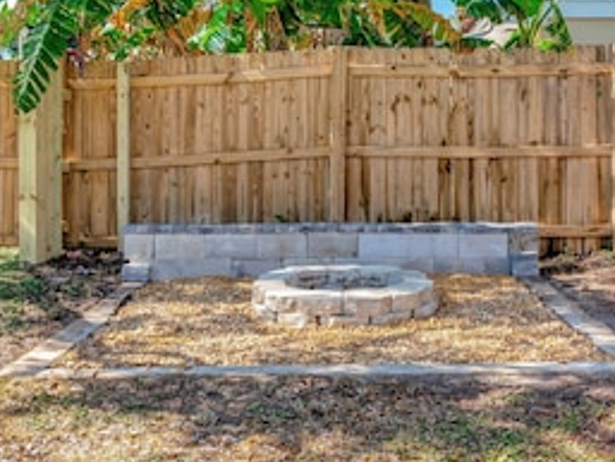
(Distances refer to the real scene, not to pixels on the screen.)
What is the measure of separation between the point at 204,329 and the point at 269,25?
4544 millimetres

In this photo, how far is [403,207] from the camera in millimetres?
8320

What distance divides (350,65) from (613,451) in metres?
5.20

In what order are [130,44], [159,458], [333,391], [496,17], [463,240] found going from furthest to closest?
[130,44], [496,17], [463,240], [333,391], [159,458]

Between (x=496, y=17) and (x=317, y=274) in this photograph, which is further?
(x=496, y=17)

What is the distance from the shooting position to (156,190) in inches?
332

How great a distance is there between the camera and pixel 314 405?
4261 mm

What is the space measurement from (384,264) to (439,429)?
3659 millimetres

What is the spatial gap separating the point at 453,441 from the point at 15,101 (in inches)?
225

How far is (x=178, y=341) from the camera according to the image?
18.3ft

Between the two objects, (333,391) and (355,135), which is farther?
(355,135)

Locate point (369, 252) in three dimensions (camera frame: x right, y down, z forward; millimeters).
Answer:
(541, 175, 7535)

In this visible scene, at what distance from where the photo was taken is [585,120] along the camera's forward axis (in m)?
8.02

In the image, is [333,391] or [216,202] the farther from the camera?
[216,202]

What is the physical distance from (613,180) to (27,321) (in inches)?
204

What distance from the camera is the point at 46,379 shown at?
188 inches

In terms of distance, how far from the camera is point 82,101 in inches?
335

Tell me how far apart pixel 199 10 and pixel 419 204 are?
352cm

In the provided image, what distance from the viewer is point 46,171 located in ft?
26.8

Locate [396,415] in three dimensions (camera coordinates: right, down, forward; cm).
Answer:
(41, 84, 410)

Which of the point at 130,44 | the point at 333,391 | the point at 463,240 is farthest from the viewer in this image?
the point at 130,44

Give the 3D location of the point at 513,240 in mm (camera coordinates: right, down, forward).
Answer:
(1786, 76, 7525)

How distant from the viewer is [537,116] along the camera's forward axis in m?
8.08
